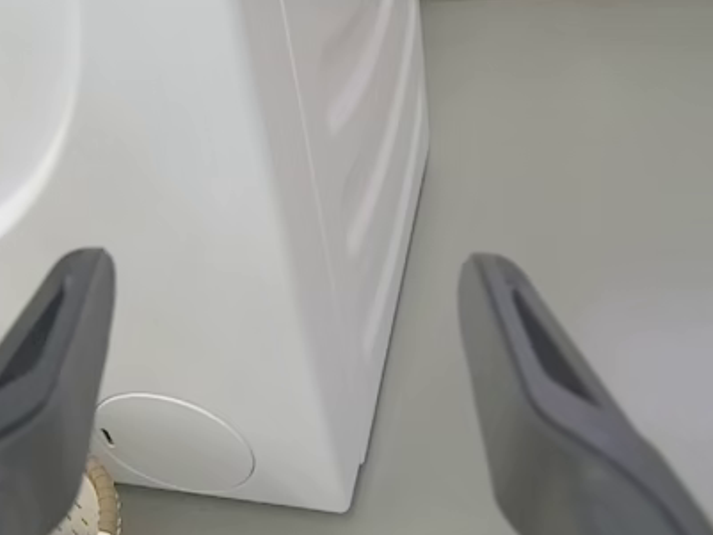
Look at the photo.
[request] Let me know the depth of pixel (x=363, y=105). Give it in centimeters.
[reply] I'd say 54.2 cm.
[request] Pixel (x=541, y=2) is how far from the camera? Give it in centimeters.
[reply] Pixel (x=541, y=2) sits about 104.5 cm away.
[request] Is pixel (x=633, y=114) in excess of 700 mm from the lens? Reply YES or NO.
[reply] YES
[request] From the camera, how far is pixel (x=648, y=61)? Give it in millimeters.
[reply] Close to 921 mm.
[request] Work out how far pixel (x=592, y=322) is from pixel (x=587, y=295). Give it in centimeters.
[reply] Estimated: 2.7 cm.
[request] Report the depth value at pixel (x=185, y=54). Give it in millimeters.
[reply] It's roughly 342 mm from the lens.
